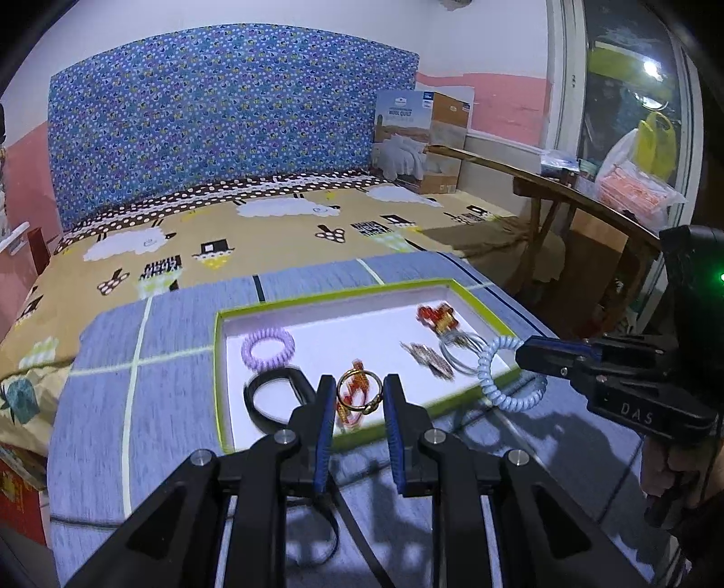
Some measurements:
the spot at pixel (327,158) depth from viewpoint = 50.4 inches.
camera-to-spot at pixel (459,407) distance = 8.6 inches.
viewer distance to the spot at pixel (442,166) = 46.5 inches.
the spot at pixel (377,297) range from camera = 12.3 inches.
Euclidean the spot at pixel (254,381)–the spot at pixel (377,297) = 6.5 inches.
